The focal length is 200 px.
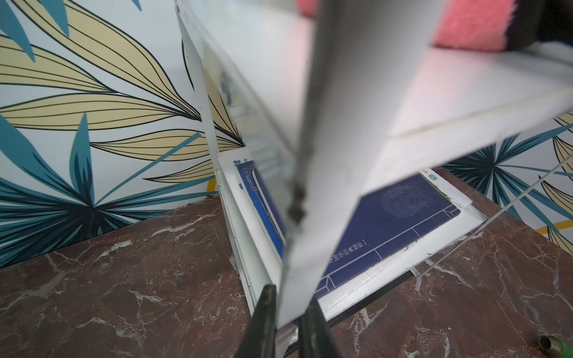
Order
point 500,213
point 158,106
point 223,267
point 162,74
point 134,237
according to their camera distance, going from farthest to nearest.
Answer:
point 500,213
point 134,237
point 223,267
point 158,106
point 162,74

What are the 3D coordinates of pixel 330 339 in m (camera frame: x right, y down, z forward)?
(0.013, 0.046, 0.061)

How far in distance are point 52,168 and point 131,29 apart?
22.7cm

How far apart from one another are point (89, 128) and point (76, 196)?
125mm

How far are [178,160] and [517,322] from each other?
25.78 inches

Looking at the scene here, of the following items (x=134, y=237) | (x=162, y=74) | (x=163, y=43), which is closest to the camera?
(x=163, y=43)

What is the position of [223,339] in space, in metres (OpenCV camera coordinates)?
(-0.090, 0.219, 0.290)

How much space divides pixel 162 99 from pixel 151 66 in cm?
4.5

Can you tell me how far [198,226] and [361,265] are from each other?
0.34 m

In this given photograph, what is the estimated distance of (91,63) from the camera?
0.841 ft

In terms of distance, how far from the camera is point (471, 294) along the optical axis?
1.185 feet

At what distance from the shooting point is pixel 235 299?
1.070 ft

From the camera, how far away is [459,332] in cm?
32.0

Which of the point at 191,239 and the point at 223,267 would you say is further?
the point at 191,239

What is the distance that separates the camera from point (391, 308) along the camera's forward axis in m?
0.34

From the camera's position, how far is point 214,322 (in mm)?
303

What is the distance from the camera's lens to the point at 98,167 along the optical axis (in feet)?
1.08

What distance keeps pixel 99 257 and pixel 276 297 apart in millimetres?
439

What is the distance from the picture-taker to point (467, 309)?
34.4cm

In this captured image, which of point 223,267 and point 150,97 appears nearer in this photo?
point 150,97

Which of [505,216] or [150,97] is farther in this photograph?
[505,216]

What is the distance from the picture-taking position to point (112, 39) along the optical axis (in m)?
0.25

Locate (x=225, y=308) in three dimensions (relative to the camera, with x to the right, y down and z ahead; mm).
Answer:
(-96, 192, 315)
